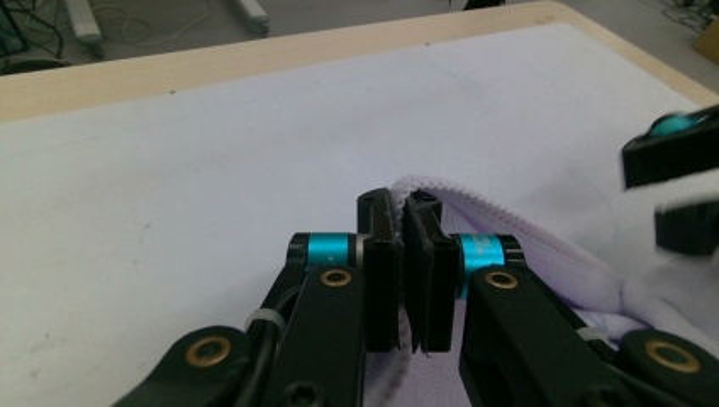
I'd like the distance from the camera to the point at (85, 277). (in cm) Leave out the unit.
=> 14.5
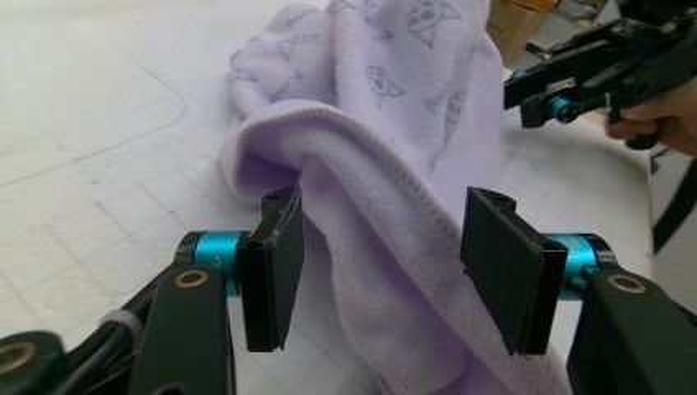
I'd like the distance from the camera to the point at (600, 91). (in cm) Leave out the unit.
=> 25.3
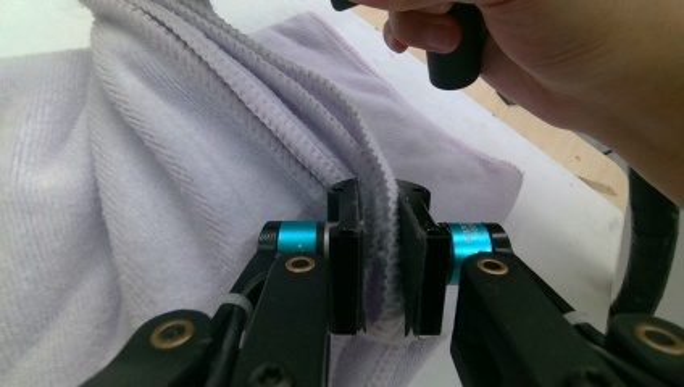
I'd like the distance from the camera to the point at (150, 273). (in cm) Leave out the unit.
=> 10.1
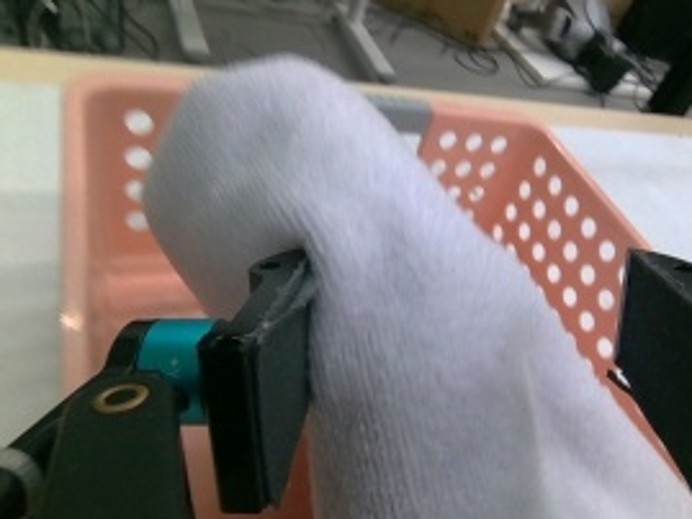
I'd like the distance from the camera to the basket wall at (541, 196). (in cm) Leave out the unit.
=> 27.7
